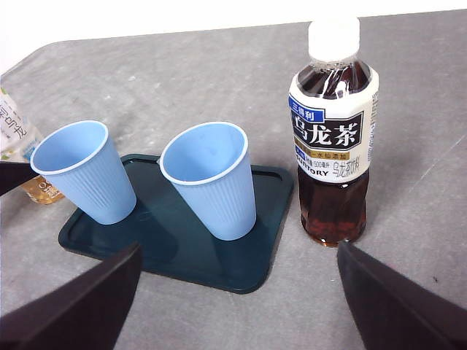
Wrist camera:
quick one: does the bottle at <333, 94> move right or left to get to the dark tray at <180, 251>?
left

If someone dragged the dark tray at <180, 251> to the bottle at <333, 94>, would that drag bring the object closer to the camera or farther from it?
closer

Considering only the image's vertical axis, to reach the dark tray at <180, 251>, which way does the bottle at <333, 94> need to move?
down

